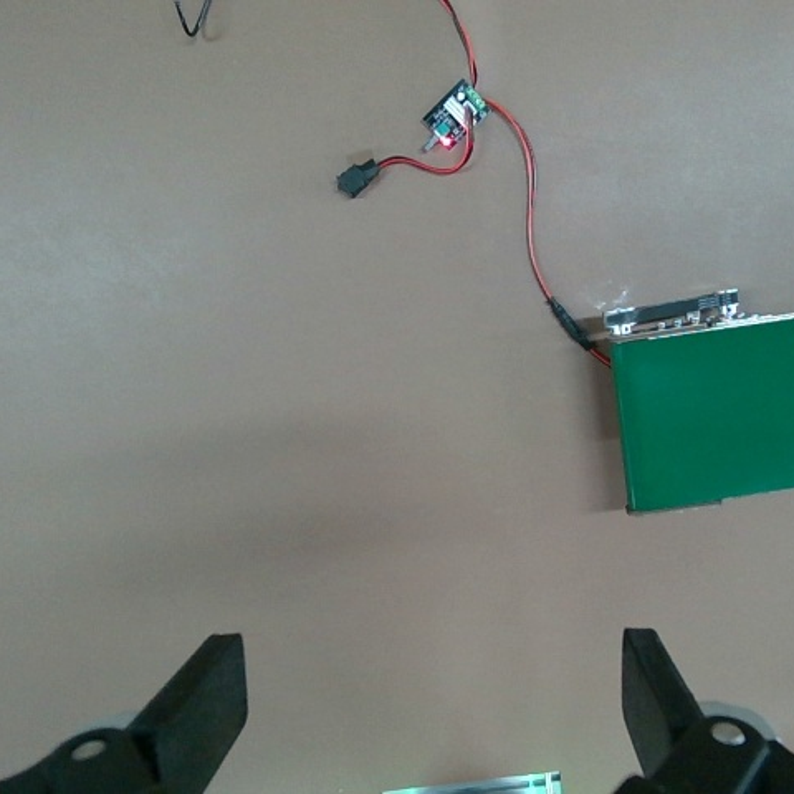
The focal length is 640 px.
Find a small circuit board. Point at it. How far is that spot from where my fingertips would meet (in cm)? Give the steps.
Where the fingertips would meet: pixel (438, 646), depth ≈ 16.4 cm
Small circuit board: pixel (445, 123), depth ≈ 55.7 cm
Ahead = object depth − fingertip depth = 55.7 − 16.4 = 39.3 cm
Right of the fingertips ≈ -1.8 cm
Down from the fingertips ≈ -30.7 cm
Straight-line distance = √(ahead² + right² + down²) = √(39.3² + (-1.8)² + (-30.7)²) = 49.9 cm
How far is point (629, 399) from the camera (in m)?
0.54
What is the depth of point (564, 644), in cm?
66.0
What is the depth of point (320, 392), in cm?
61.0
